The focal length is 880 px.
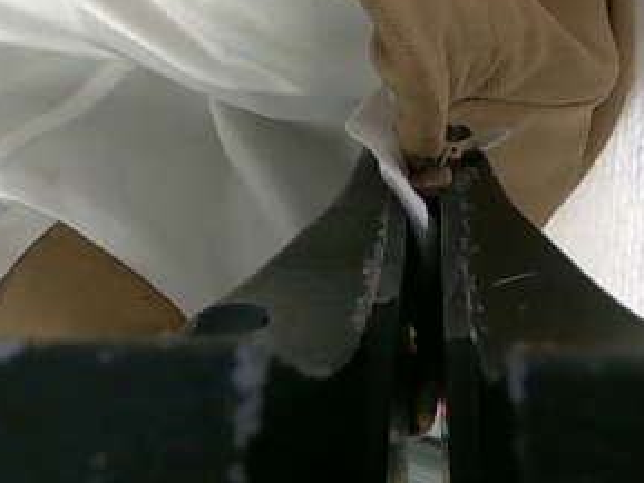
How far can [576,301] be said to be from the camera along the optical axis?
0.081 metres

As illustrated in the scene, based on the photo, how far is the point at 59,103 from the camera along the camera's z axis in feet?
0.778

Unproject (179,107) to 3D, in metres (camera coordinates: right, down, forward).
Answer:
(-0.036, -0.035, 0.227)

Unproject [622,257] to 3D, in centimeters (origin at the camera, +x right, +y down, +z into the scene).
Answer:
(8.9, 0.5, 25.1)

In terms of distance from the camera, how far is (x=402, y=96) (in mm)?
132

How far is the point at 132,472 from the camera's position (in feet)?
0.127

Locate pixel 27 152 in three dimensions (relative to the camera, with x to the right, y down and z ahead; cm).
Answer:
(-7.6, -2.4, 23.7)

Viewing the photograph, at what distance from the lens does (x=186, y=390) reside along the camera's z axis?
3.9 centimetres

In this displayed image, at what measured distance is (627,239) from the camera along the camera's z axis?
0.249 meters

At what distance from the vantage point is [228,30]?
199 millimetres

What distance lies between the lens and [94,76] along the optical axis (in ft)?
0.773

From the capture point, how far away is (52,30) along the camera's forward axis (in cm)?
23.4
